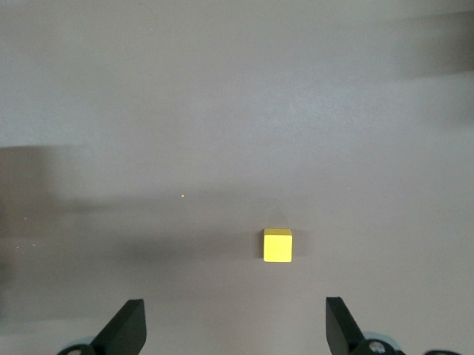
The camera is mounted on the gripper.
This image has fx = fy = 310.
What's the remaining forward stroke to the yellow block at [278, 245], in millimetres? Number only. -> 364
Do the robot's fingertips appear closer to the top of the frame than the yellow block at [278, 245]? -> no
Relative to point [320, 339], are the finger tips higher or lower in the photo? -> higher
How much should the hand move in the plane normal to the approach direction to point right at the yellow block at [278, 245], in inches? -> 2.1 right; 3.0 down
